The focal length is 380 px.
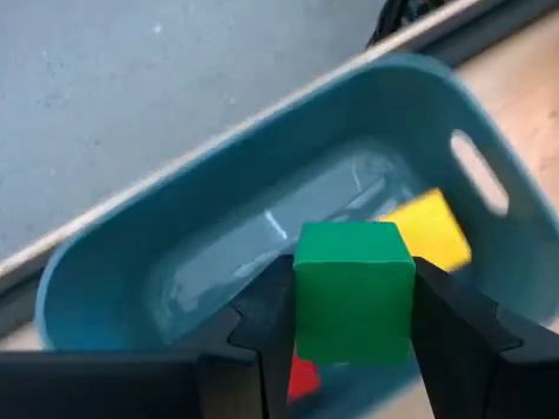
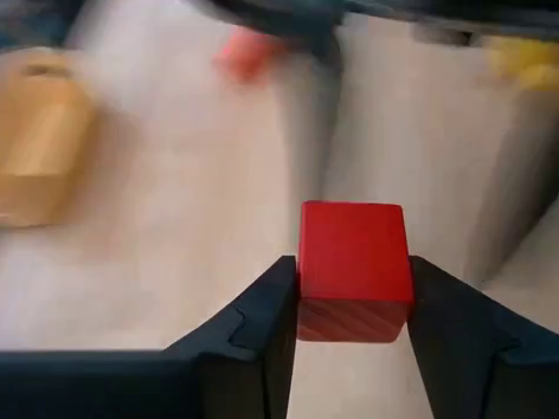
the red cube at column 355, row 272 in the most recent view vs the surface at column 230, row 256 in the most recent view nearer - The red cube at column 355, row 272 in the most recent view.
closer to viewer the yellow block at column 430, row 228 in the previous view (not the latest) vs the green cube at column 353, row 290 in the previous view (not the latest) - The green cube.
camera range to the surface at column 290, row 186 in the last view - 275 mm.
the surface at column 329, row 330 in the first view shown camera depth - 94 mm.
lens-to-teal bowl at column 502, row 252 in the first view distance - 138 mm.
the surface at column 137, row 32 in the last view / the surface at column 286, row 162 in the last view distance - 293 mm.
